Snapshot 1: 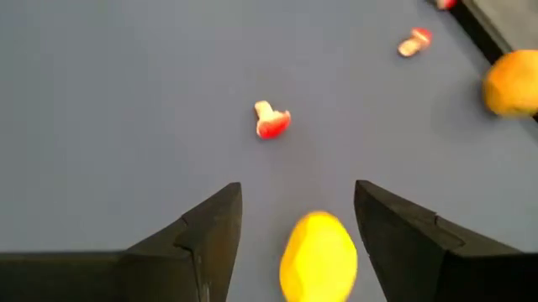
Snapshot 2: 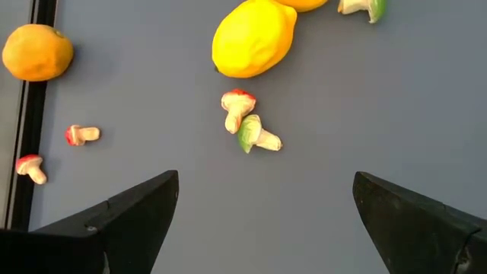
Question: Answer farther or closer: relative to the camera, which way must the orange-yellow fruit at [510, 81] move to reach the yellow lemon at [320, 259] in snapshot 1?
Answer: closer

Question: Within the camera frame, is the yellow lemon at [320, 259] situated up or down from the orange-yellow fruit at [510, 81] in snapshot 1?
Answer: down

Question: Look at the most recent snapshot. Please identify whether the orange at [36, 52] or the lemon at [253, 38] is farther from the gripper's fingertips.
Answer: the orange

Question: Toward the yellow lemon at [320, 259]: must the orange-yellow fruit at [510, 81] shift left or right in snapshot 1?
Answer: left

